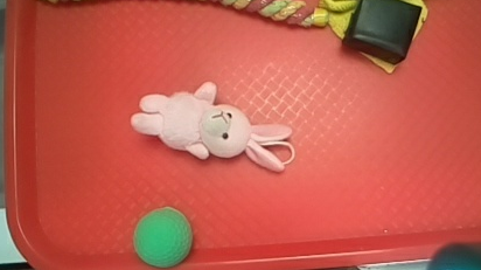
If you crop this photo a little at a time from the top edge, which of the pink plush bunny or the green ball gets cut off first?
the pink plush bunny
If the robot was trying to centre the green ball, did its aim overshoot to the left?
no
